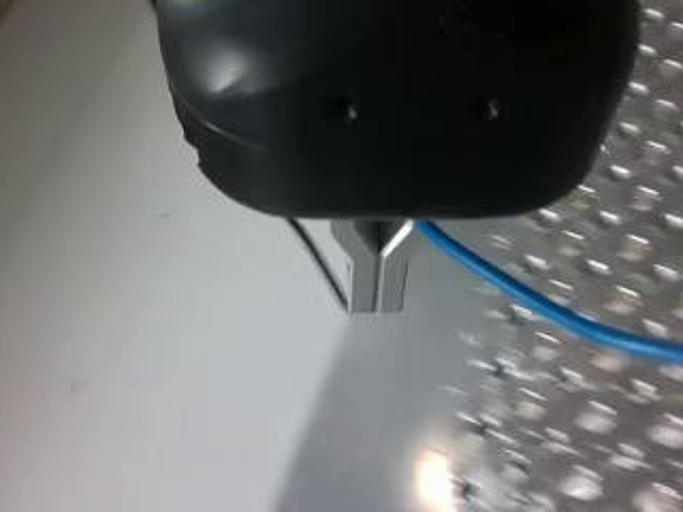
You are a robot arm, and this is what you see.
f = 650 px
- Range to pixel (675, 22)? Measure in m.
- 0.262 m
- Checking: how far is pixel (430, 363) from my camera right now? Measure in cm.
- 22.3 cm
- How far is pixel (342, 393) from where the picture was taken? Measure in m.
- 0.231 m
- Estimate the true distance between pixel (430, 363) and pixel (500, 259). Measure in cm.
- 4.6 cm
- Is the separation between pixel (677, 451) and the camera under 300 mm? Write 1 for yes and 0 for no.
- 1
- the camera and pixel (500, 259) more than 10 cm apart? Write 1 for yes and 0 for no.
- 1
